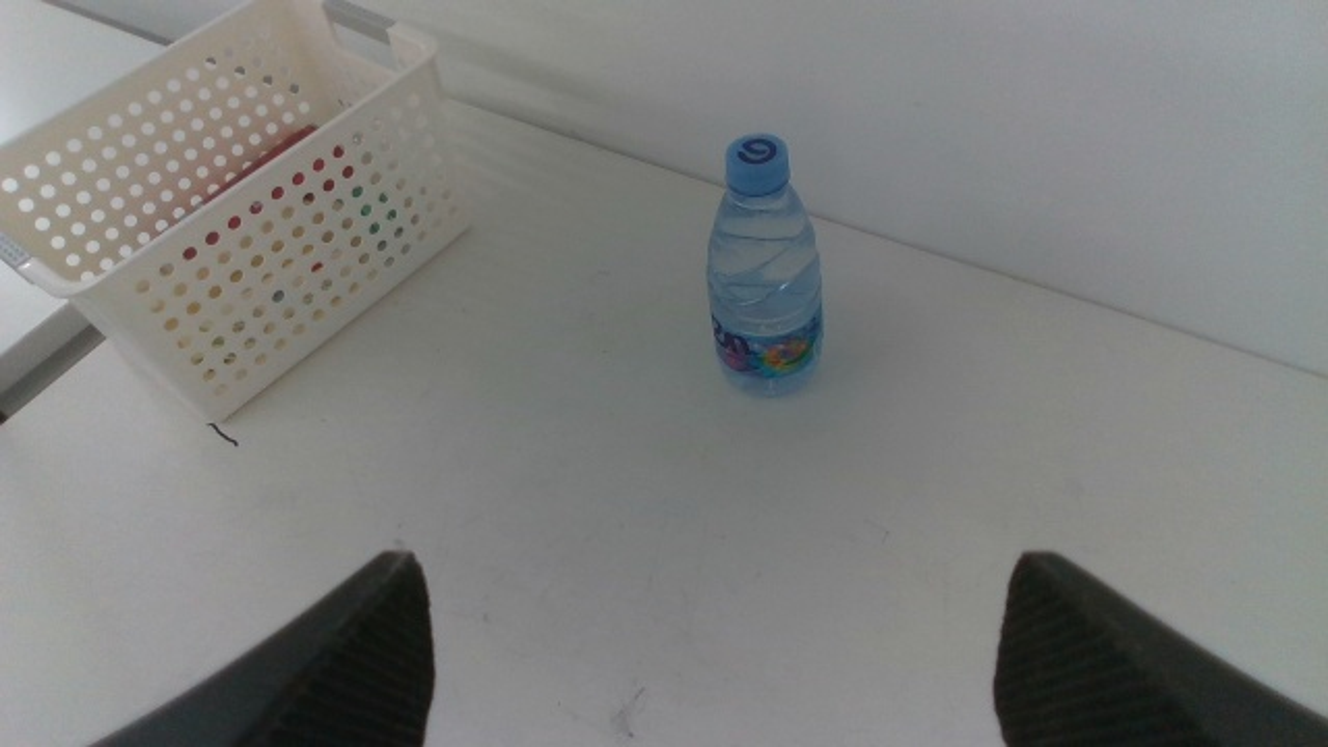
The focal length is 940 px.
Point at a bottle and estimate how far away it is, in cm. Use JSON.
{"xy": [762, 268], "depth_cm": 48.7}
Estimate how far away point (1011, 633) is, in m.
0.114
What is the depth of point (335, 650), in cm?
9.1
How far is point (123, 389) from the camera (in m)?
0.639
